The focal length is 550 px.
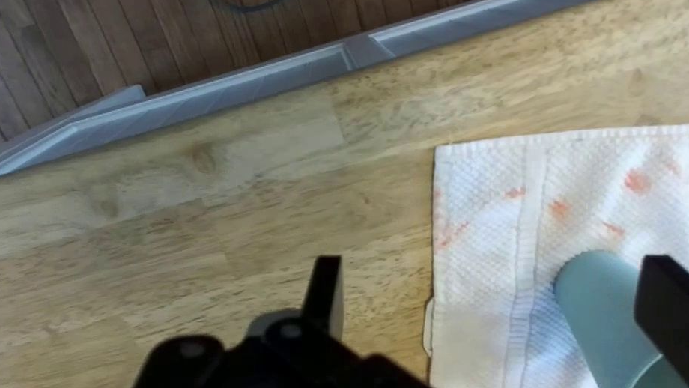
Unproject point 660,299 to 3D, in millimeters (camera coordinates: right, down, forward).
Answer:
(84, 28, 140)

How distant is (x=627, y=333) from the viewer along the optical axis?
0.963 feet

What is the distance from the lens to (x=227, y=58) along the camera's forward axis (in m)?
1.298

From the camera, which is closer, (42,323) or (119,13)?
(42,323)

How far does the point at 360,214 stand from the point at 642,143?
19.3 centimetres

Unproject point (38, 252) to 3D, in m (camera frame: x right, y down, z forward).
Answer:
(-0.195, 0.038, 0.369)

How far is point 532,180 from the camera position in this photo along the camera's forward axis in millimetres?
359

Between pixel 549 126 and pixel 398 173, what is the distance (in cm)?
10.3

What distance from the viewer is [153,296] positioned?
38.4 cm

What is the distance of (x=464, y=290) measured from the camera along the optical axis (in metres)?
0.387

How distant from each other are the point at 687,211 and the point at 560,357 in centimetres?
14.4

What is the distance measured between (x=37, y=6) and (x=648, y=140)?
128.6 centimetres

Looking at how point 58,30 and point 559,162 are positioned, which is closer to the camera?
point 559,162

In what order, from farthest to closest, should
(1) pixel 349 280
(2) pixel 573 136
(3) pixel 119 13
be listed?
(3) pixel 119 13 → (1) pixel 349 280 → (2) pixel 573 136

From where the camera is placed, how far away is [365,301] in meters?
0.392

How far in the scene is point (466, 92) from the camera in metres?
0.340

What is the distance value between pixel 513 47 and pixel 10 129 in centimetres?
133.2

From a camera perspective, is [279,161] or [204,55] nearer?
[279,161]

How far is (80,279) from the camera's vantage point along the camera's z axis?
37.7 cm

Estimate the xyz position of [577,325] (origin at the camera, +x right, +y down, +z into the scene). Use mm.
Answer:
(153, 86, 347)

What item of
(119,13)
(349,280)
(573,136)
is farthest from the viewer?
(119,13)

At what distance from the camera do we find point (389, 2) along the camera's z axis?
126.8 centimetres

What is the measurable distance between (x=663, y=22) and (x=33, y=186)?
399 mm
